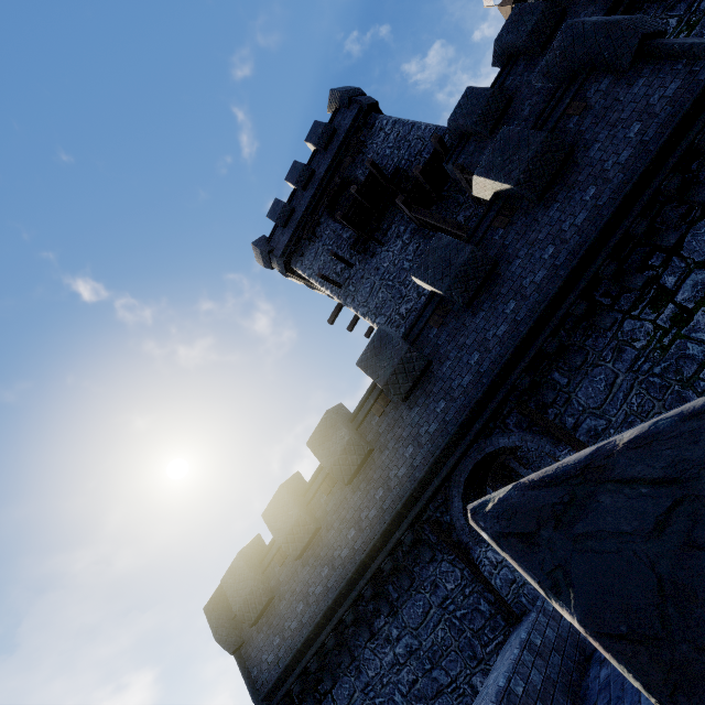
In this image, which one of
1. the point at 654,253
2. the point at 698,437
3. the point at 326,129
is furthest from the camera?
the point at 326,129

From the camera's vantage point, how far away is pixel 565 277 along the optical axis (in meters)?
7.92

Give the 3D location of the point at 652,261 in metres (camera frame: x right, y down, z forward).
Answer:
(6.37, -1.93, 7.48)

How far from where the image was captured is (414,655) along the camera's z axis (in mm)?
8883

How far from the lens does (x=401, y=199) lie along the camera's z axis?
47.7ft

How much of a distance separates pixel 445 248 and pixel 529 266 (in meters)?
2.09

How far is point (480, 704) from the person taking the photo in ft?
16.8

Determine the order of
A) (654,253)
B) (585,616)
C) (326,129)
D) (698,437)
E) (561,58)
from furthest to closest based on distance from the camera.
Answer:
(326,129), (561,58), (654,253), (585,616), (698,437)

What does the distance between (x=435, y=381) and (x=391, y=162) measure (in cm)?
1396

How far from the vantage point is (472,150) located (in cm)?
1310

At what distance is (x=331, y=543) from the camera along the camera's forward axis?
34.1ft

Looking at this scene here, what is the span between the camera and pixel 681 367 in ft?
22.7

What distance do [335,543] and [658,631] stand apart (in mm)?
10599

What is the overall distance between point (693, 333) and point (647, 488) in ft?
27.3

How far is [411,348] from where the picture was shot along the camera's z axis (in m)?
9.45

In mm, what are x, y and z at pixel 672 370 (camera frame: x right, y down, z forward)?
(6337, 360, 6980)

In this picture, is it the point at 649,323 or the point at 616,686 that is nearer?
the point at 616,686

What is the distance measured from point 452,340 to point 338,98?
18795 millimetres

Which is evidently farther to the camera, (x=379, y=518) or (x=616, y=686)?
(x=379, y=518)

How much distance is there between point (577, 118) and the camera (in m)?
8.44

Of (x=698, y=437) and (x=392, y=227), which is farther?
(x=392, y=227)

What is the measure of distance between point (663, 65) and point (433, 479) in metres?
10.6

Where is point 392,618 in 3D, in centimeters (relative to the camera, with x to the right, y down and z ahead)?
(107, 708, 938)
